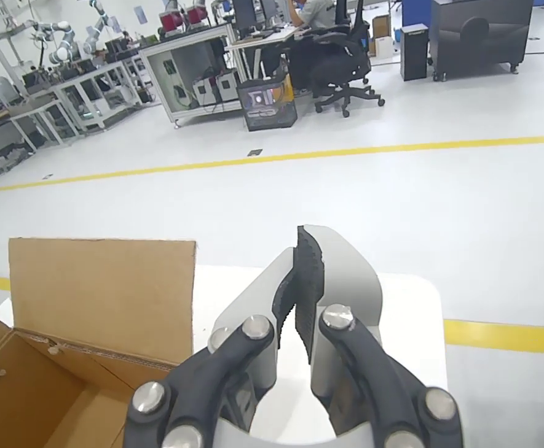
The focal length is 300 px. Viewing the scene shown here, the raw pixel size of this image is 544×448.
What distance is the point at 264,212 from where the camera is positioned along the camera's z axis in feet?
6.09

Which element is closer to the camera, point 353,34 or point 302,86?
point 353,34

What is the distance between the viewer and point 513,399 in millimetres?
729

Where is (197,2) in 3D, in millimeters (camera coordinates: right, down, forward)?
(-863, -2515, 3559)

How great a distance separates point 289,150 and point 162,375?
7.521 feet

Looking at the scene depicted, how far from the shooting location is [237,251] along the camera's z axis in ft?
5.34

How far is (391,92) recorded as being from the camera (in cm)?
290.1

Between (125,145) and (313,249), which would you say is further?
(125,145)

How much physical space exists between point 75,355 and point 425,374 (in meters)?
0.42

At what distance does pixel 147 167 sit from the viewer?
3.00 metres

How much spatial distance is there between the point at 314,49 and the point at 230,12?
105.8 cm

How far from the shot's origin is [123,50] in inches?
189.53

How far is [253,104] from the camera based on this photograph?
112.20 inches

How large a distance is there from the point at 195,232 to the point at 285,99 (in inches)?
62.47

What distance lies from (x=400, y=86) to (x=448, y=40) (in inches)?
22.29

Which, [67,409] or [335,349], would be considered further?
[67,409]

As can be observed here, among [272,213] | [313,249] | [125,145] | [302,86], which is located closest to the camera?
[313,249]

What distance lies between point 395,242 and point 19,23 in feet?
22.60

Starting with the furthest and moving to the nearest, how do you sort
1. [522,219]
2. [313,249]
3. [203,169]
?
1. [203,169]
2. [522,219]
3. [313,249]

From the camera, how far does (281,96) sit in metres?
2.74

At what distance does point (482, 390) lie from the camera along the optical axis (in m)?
0.77

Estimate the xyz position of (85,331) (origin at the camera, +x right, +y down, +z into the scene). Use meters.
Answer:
(-0.207, 0.119, 0.327)

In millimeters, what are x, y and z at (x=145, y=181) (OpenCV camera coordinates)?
(-1132, -355, 2729)
